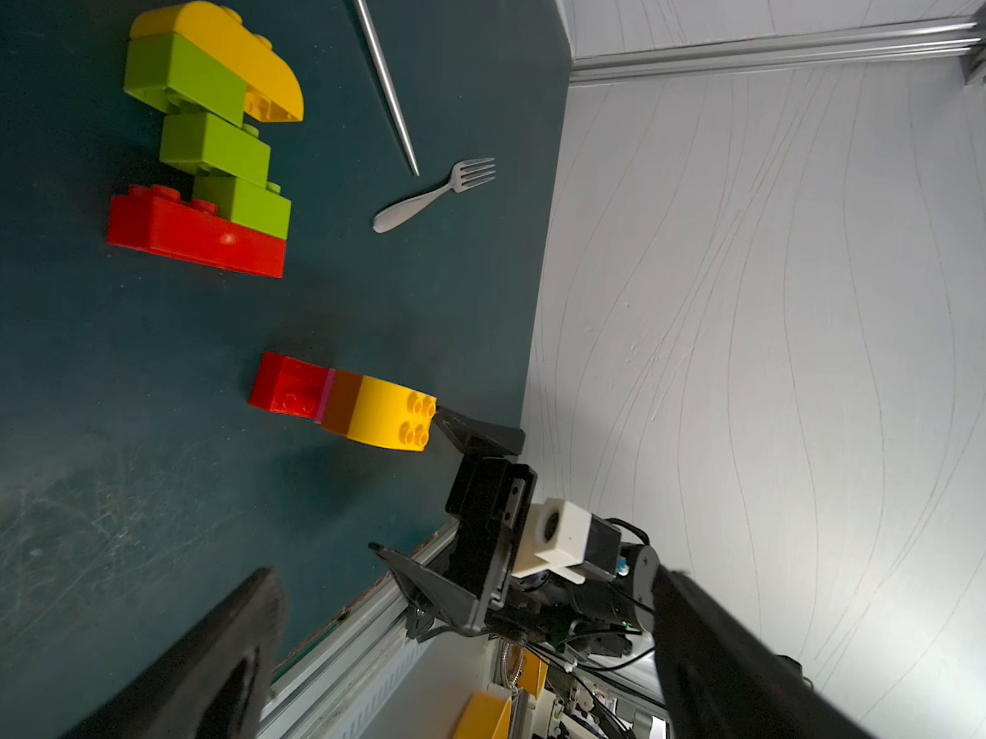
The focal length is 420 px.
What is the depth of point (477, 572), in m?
0.309
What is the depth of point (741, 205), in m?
0.690
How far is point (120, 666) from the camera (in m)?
0.205
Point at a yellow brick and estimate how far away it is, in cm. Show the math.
Location: (393, 410)
Opposite edges: (354, 406), (429, 426)
Apparent size = sqrt((429 - 354)^2 + (426 - 406)^2) = 78 px
Physical size ≈ 4.7 cm
Depth = focal length * physical size / apparent size = 420 * 4.7 / 78 = 25.3 cm
